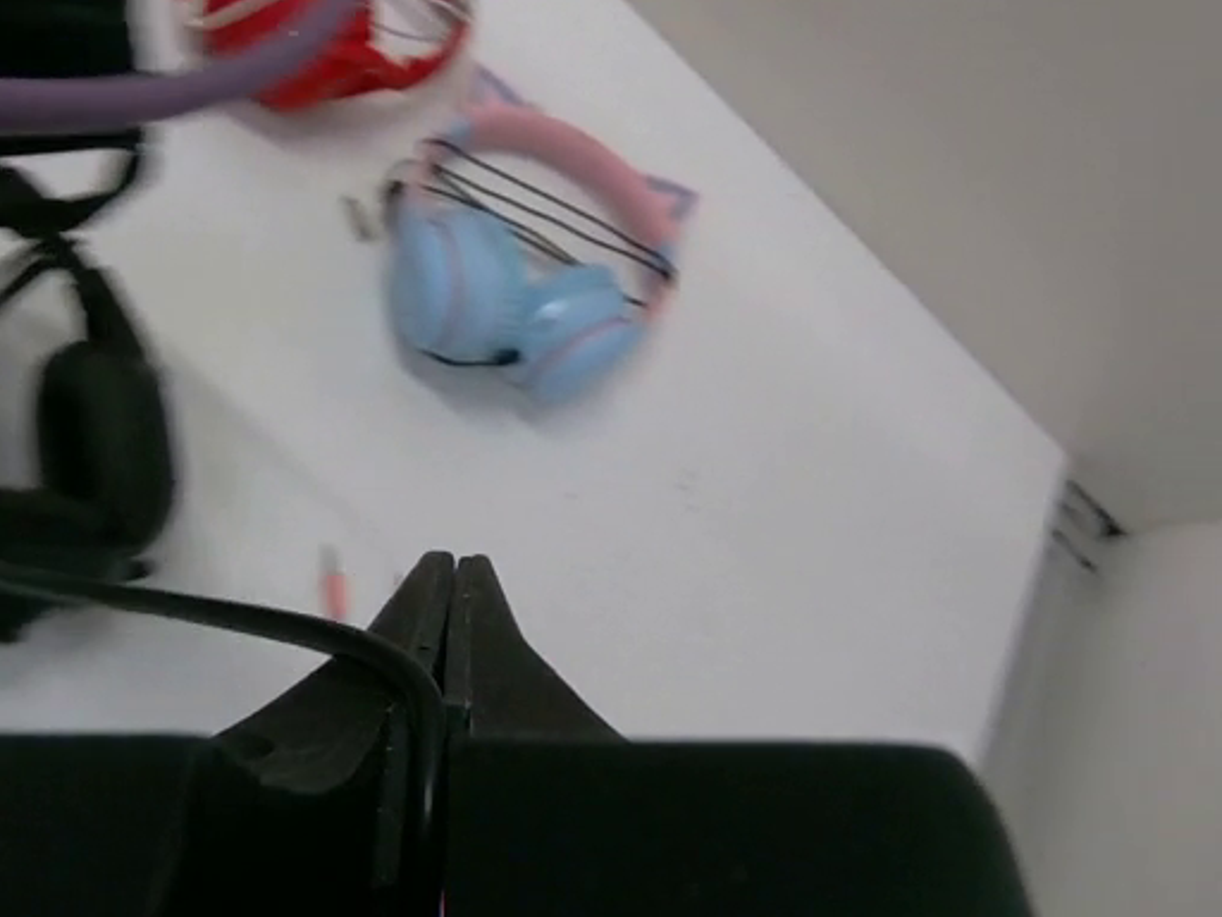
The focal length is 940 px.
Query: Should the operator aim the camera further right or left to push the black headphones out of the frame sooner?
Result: right
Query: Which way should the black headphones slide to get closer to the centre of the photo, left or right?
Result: right
